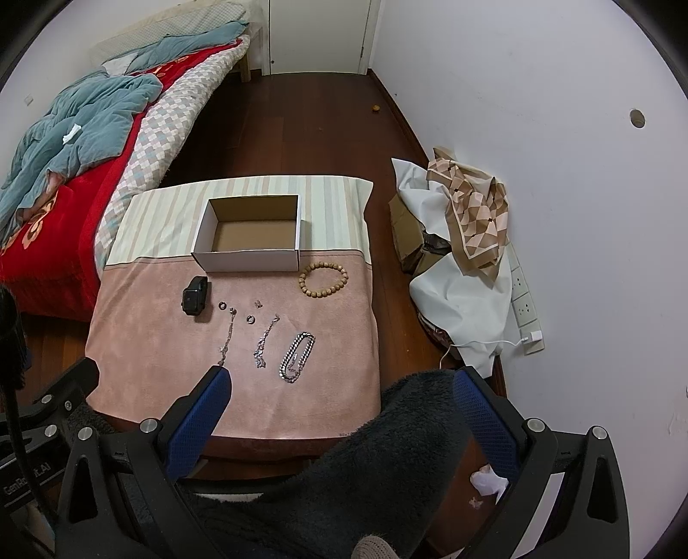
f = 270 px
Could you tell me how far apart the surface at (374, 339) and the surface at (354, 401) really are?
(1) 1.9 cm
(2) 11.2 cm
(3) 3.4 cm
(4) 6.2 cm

2

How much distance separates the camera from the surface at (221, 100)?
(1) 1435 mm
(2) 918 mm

1

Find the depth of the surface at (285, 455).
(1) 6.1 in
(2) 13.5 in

2

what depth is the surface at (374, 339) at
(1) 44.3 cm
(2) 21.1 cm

1

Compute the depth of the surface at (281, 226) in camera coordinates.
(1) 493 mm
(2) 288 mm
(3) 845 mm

1

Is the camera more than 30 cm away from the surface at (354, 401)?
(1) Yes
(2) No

1

